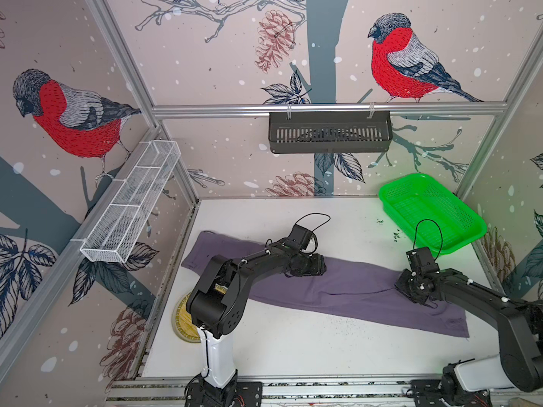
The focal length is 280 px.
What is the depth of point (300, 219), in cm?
82.0
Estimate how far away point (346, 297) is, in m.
0.908
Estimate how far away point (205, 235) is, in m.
1.083
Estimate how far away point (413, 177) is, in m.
1.194
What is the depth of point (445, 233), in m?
1.108
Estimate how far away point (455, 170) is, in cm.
118.9
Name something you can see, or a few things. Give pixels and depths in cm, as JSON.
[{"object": "black hanging wire basket", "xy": [331, 131], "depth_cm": 108.9}]
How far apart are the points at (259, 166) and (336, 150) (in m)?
0.390
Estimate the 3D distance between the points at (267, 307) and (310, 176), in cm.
59.3
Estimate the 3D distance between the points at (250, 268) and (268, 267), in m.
0.086
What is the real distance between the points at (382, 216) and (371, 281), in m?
0.331
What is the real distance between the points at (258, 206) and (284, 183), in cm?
15.6
